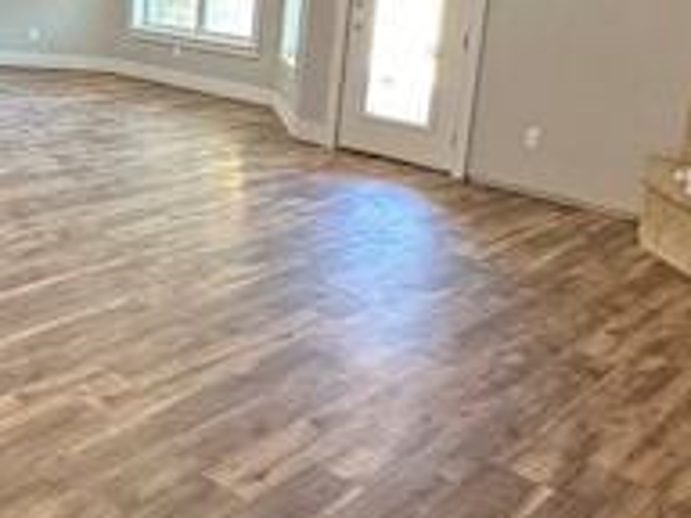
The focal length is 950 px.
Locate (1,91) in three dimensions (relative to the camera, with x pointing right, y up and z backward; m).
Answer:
(-2.94, 1.42, -7.62)

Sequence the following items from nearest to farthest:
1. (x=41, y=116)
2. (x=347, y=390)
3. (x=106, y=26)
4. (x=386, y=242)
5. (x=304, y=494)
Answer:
(x=304, y=494) < (x=347, y=390) < (x=386, y=242) < (x=41, y=116) < (x=106, y=26)

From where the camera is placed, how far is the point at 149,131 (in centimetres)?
675

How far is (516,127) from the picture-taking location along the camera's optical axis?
5936mm

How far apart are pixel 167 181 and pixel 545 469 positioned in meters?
3.11

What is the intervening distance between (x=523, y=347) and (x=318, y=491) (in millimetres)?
1347

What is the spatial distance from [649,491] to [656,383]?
75 centimetres

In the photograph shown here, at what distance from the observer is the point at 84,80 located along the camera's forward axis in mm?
8531

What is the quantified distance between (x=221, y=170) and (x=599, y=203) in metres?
2.16

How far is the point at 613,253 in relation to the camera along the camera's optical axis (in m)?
5.05

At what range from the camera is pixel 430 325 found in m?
3.88

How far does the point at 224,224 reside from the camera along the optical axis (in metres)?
4.80

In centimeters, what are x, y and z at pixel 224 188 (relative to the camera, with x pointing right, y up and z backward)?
(-72, 41, -546)

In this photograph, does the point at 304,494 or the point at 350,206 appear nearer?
the point at 304,494

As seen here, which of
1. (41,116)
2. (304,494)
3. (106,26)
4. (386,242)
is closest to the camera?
(304,494)

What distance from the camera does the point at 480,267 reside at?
4615mm

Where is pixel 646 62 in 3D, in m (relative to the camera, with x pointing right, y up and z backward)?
(1.54, 1.08, -5.42)

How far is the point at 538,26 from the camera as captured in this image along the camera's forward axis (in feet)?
18.7

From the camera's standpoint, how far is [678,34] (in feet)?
17.3

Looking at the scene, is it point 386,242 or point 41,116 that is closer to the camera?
point 386,242

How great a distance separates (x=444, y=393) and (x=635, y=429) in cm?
57

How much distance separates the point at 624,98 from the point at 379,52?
5.31ft
